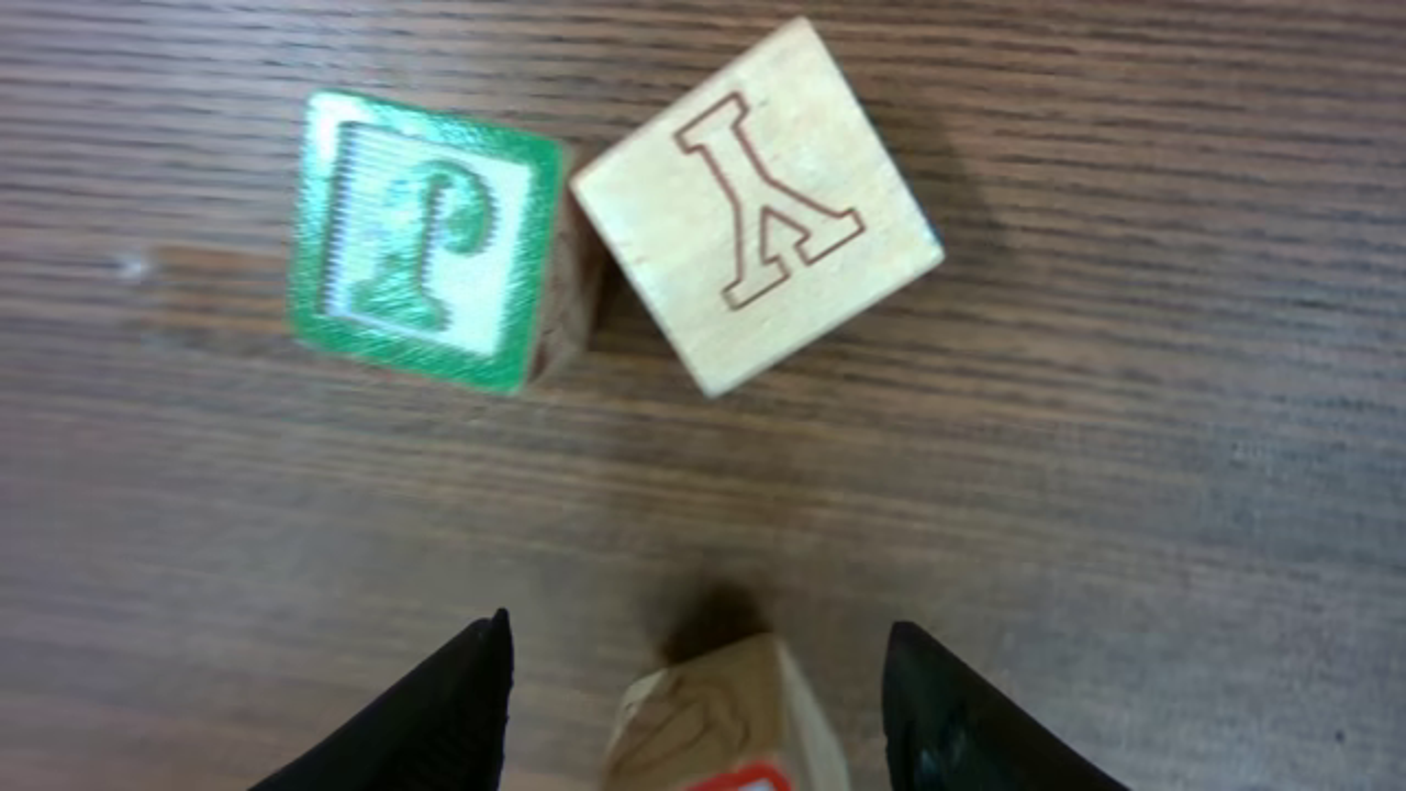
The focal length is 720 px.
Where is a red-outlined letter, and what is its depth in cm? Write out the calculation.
Pixel: (770, 205)
Edges: (703, 112), (789, 253)
Size in the image = √((789 - 703)² + (253 - 112)²) = 165 px
Actual size ≈ 1.7 cm
Distance from the camera = focal length · actual size / size in the image = 720 · 1.7 / 165 = 7.4 cm
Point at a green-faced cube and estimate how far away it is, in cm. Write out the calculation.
Pixel: (447, 262)
Edges: (297, 216), (596, 279)
Size in the image = √((596 - 297)² + (279 - 216)²) = 306 px
Actual size ≈ 3.7 cm
Distance from the camera = focal length · actual size / size in the image = 720 · 3.7 / 306 = 8.7 cm
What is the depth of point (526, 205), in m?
0.079
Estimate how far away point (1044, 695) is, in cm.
11.8
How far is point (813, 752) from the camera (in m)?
0.107
